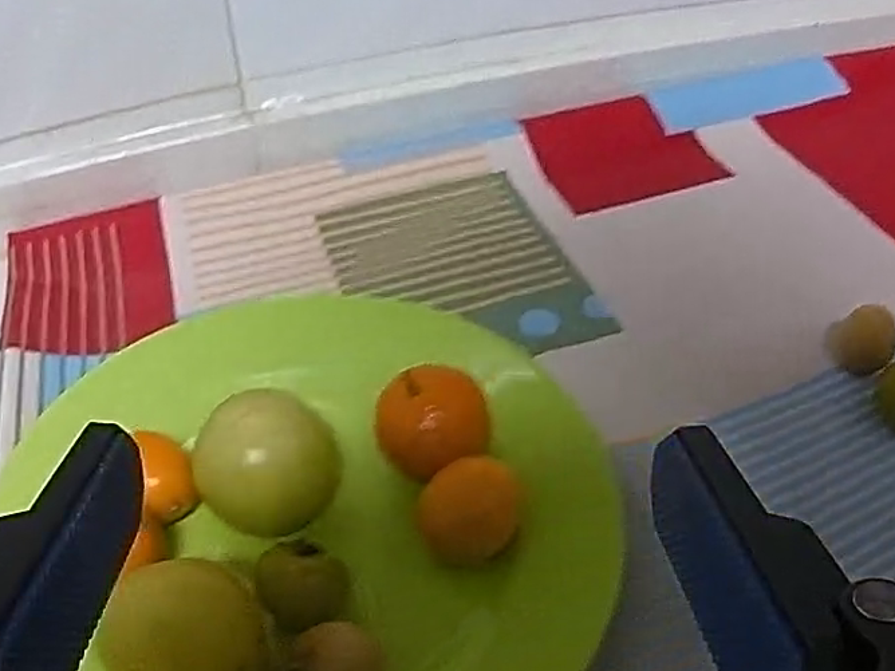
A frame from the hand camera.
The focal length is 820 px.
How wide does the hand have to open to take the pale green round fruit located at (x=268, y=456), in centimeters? 4.8
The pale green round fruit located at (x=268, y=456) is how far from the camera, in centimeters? 25.1
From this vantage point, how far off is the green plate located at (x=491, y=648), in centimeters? 21.9
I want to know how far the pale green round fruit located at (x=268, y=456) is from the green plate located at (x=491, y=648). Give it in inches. 3.6
